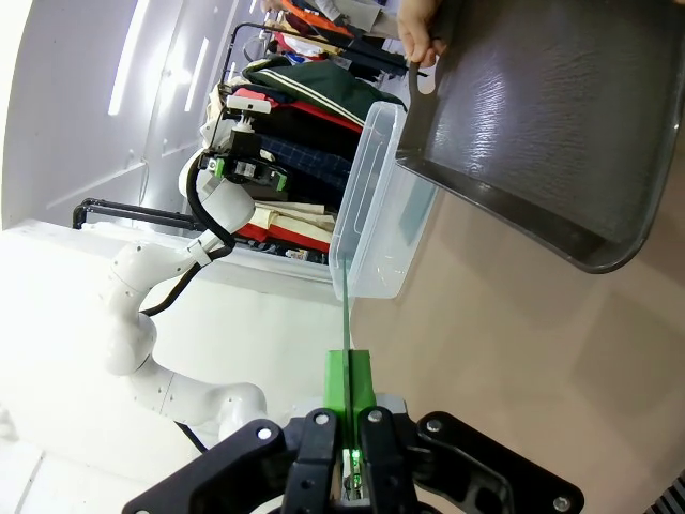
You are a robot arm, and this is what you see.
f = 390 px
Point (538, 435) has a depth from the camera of 0.3 m.
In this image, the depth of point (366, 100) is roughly 1.6 m.
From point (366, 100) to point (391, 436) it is 1.7 m.
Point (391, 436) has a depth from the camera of 0.1 m.
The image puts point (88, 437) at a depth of 2.1 m.
